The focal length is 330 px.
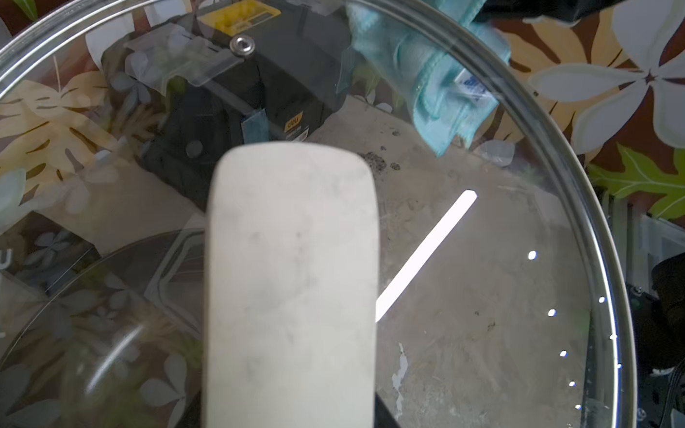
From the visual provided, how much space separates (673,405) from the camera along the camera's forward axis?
449 mm

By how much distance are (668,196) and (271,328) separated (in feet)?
2.511

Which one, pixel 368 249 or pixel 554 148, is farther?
pixel 554 148

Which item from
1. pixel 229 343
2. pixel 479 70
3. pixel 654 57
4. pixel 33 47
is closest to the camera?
pixel 229 343

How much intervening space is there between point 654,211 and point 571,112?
0.687 ft

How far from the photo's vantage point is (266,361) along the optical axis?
69 millimetres

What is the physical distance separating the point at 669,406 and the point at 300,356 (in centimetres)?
56.7

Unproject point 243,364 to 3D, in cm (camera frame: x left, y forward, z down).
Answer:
(2.2, 6.8, 3.1)

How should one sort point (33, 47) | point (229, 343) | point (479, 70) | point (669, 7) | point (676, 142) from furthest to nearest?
point (676, 142), point (669, 7), point (479, 70), point (33, 47), point (229, 343)

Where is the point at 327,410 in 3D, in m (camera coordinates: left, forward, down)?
(0.004, 0.071, 0.041)

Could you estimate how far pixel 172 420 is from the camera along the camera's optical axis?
0.215 m

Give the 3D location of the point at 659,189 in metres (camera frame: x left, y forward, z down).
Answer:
(-0.503, 0.621, -0.035)

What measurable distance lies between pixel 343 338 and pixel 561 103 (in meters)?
0.686

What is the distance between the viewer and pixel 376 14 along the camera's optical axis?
0.175 metres

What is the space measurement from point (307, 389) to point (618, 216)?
73.8cm

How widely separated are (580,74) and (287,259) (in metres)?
0.673

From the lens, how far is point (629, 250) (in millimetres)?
598

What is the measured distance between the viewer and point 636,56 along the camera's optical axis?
0.540 meters

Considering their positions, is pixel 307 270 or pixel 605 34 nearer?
pixel 307 270

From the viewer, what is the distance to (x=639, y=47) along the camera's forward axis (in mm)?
532

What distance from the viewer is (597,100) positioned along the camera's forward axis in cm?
59.4

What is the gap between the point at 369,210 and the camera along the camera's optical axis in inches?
3.15

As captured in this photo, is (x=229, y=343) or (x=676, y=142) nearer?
(x=229, y=343)
